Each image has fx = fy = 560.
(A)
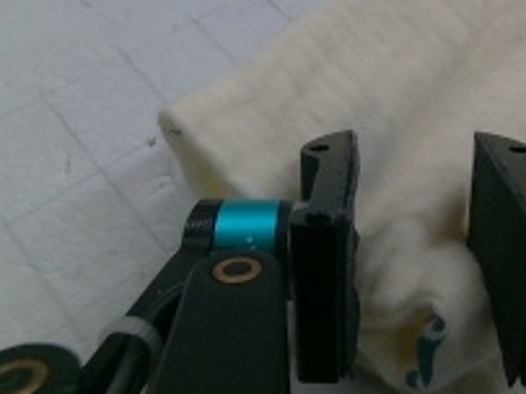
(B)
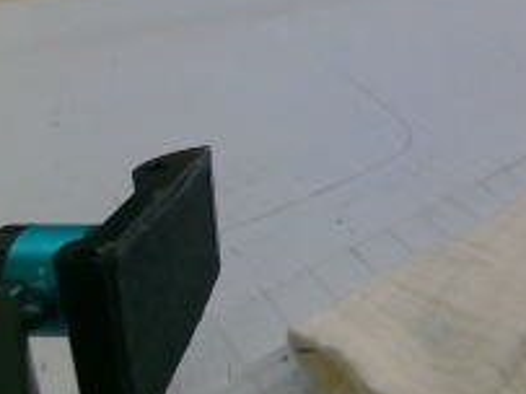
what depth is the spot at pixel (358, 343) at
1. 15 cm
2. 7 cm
1
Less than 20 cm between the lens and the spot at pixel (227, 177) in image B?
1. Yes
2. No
2
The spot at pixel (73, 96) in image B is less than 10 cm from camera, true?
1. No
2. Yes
1
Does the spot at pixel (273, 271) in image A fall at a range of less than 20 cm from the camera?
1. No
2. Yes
2
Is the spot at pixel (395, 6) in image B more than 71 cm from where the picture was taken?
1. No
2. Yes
1
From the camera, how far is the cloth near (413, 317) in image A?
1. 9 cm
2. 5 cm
1
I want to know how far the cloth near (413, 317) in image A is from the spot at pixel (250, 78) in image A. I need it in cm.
6 cm
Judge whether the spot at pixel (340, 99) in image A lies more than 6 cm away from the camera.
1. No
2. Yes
2
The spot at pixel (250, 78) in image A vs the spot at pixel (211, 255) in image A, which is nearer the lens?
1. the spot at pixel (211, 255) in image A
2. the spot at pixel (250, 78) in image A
1
